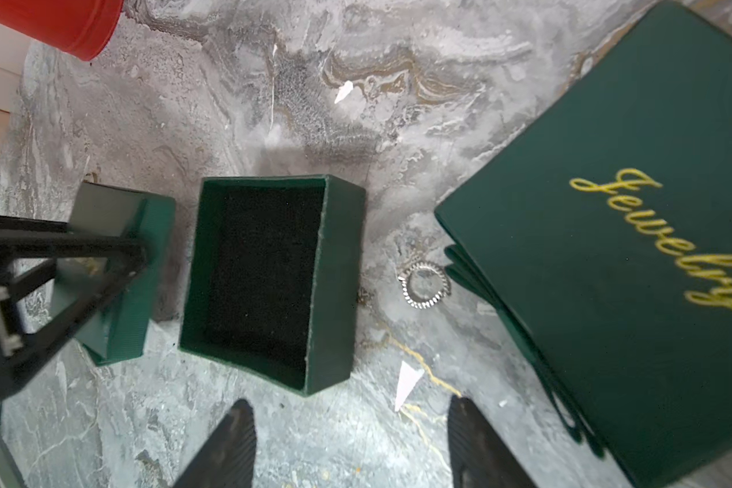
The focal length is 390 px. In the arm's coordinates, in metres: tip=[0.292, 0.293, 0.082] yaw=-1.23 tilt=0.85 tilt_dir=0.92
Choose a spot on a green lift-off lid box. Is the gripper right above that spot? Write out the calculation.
Green lift-off lid box: pixel (272, 295)
Going straight down, the gripper lands at: (451, 374)
Offset right in the picture ≈ -0.083 m
Offset up in the picture ≈ 0.028 m
Picture right, in the arm's axes = (cos(yaw), sin(yaw)) = (cos(-1.23), sin(-1.23)) = (0.334, -0.942)
Picture up, in the arm's axes = (-sin(yaw), cos(yaw)) = (0.942, 0.334)
Move = offset right · picture right + offset up · picture up = -0.083 · (0.334, -0.942) + 0.028 · (0.942, 0.334) = (-0.001, 0.088) m
Target = tip + move = (0.292, 0.293) + (-0.001, 0.088) = (0.291, 0.381) m
Length of the move = √((-0.001)² + 0.088²) = 0.088 m
Lined up (within 0.02 m)? 0.088 ≥ 0.02, so no
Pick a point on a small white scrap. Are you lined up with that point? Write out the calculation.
Small white scrap: pixel (410, 374)
Going straight down, the gripper lands at: (451, 374)
Offset right in the picture ≈ -0.017 m
Offset up in the picture ≈ -0.001 m
Picture right, in the arm's axes = (cos(yaw), sin(yaw)) = (cos(-1.23), sin(-1.23)) = (0.334, -0.942)
Picture up, in the arm's axes = (-sin(yaw), cos(yaw)) = (0.942, 0.334)
Move = offset right · picture right + offset up · picture up = -0.017 · (0.334, -0.942) + (-0.001) · (0.942, 0.334) = (-0.007, 0.016) m
Target = tip + move = (0.292, 0.293) + (-0.007, 0.016) = (0.285, 0.309) m
Length of the move = √((-0.007)² + 0.016²) = 0.017 m
Lined up (within 0.02 m)? 0.017 < 0.02, so yes
